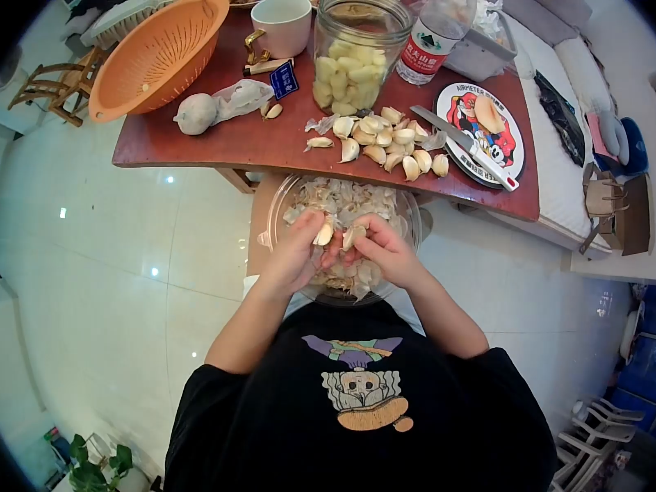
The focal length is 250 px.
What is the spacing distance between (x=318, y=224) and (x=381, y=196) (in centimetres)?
13.4

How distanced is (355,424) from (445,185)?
0.325 meters

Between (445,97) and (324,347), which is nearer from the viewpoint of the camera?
(324,347)

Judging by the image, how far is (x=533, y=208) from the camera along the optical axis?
335mm

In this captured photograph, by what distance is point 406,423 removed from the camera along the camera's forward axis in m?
0.172

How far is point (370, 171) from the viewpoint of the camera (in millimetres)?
323

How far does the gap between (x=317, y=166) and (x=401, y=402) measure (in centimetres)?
29.2

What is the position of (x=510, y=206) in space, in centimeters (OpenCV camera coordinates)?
(30.3, -6.9, 33.5)

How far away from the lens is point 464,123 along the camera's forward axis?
329mm

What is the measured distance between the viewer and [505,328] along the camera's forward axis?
1118 millimetres

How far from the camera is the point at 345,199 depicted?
418 millimetres

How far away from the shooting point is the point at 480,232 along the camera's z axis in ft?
3.249

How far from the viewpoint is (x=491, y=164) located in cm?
31.0

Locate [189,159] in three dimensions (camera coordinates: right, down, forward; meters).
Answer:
(-0.199, -0.124, 0.305)

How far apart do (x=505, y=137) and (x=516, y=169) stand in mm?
63

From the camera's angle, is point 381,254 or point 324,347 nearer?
point 324,347

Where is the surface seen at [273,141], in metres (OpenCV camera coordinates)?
(-0.075, -0.141, 0.315)

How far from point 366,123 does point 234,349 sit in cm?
34.5

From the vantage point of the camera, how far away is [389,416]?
181 millimetres

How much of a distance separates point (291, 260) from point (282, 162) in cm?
13.0
